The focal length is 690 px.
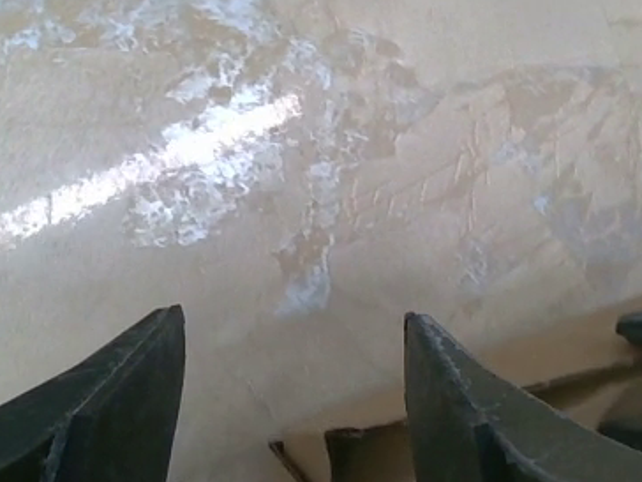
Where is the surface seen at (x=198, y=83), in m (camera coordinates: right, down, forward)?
(-0.041, -0.053, 0.231)

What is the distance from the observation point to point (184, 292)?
22.1 cm

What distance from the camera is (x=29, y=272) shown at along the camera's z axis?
0.20m

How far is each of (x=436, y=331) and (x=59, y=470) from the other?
7.3cm

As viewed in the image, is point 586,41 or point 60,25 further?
point 586,41

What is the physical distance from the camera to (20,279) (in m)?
0.20

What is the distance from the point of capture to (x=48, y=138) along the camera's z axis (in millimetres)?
210

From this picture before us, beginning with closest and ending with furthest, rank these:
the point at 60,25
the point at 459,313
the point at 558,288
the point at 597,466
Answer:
the point at 597,466 < the point at 60,25 < the point at 459,313 < the point at 558,288

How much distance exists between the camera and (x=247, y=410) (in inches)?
8.82

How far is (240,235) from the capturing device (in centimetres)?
23.0

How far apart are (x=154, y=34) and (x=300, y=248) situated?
0.285 feet

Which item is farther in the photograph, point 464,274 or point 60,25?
point 464,274

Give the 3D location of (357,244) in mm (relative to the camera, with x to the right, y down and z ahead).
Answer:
(13, 1, 247)

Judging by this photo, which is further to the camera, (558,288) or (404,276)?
(558,288)

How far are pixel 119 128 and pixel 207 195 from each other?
3.5 centimetres

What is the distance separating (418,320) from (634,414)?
0.09 metres

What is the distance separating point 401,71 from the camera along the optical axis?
26.3 centimetres

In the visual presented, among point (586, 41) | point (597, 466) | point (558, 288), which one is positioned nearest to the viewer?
point (597, 466)

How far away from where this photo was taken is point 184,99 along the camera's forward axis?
22.8cm

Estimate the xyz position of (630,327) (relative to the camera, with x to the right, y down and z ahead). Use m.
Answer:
(0.082, 0.023, 0.181)

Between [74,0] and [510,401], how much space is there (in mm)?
190

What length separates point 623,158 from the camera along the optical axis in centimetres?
30.5

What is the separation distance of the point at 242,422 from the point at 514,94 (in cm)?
17.1
